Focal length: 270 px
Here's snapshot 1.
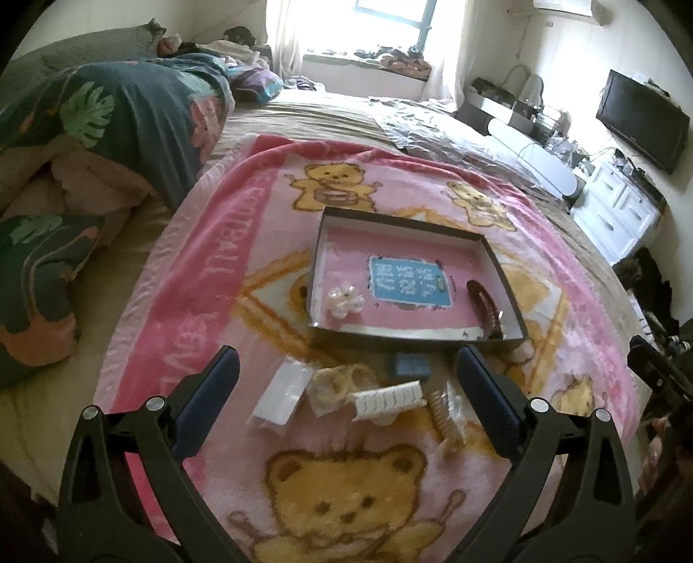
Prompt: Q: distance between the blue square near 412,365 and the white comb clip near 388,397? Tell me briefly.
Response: Looks like 5.3 centimetres.

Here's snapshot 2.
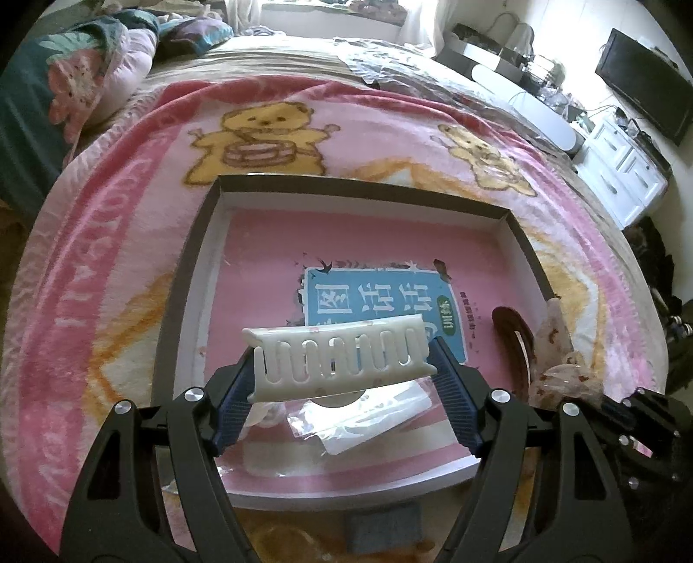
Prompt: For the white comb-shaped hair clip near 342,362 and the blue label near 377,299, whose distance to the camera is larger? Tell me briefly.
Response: The blue label is deeper.

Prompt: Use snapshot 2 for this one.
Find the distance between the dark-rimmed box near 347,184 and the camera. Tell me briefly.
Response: About 22.1 centimetres from the camera.

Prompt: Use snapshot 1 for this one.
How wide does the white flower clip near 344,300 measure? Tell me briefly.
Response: It measures about 4.5 centimetres.

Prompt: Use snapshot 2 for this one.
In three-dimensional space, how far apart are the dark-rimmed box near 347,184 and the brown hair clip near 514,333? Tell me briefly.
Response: 19.0 centimetres

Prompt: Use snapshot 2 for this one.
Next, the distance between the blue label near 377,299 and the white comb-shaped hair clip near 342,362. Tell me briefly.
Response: Roughly 10.8 centimetres.

